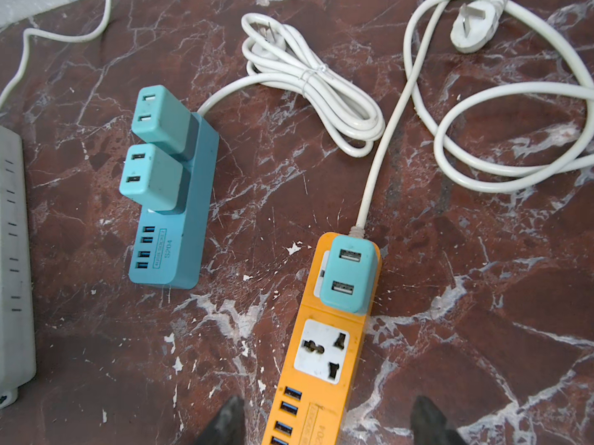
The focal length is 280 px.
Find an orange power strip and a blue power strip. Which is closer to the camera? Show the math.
Orange power strip: pixel (320, 365), depth: about 20.1 cm
Blue power strip: pixel (182, 245), depth: about 25.2 cm
Depths: 20.1 < 25.2
Closer: orange power strip
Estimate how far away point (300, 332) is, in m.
0.21
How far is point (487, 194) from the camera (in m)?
0.23
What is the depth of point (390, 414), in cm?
21.1
